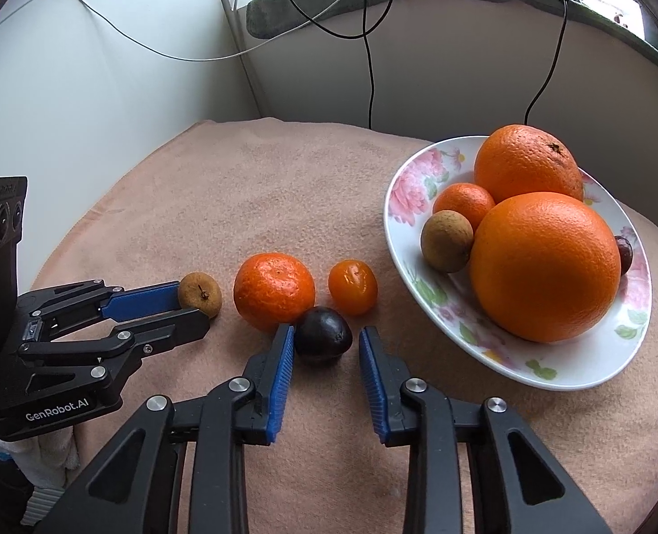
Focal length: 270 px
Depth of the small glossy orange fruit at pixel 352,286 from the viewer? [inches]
5.0 inches.

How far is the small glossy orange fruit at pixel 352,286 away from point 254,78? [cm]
50.1 centimetres.

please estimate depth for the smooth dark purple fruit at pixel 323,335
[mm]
110 millimetres.

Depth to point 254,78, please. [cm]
42.3 centimetres.

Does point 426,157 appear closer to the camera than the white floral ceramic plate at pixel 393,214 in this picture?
No.

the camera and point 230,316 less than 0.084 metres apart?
No.

